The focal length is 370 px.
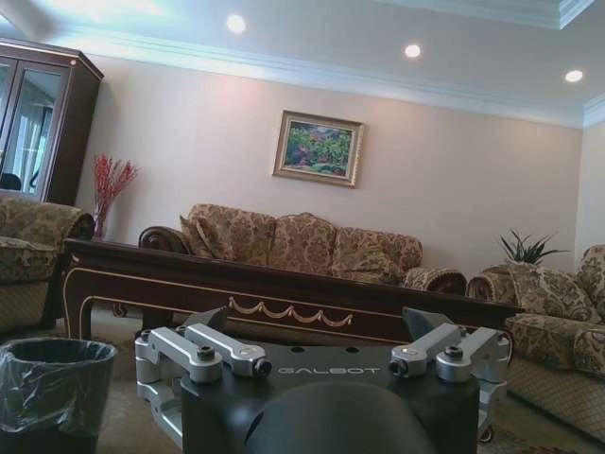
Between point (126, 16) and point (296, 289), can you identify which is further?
point (126, 16)

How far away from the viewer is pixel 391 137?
354.3cm

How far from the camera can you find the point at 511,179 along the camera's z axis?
3.52 metres

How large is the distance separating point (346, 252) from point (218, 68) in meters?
2.16

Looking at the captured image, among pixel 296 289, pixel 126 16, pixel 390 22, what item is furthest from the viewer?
pixel 126 16

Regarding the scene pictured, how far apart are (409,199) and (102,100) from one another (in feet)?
10.05

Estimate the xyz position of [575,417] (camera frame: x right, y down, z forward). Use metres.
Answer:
(1.137, 0.773, 1.506)

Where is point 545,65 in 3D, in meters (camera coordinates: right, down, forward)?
(2.080, -1.375, 3.075)

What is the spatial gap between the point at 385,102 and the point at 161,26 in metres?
2.19

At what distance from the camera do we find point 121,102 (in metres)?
3.51

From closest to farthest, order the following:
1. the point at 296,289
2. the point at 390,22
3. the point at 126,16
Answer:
the point at 296,289 → the point at 390,22 → the point at 126,16

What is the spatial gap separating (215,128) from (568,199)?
3.44m

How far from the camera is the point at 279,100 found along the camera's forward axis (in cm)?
355.5

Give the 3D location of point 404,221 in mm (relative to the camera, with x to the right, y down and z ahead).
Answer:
(987, -71, 3448)

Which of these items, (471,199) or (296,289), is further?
(471,199)

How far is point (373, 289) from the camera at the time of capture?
4.318 ft

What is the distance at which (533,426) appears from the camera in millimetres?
1562

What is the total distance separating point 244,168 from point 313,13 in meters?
1.42

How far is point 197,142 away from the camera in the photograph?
11.449 feet

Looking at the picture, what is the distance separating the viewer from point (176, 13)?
10.237 feet

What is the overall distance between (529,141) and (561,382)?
2.74 meters

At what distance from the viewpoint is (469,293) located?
2.45 metres

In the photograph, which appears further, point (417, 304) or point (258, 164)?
point (258, 164)
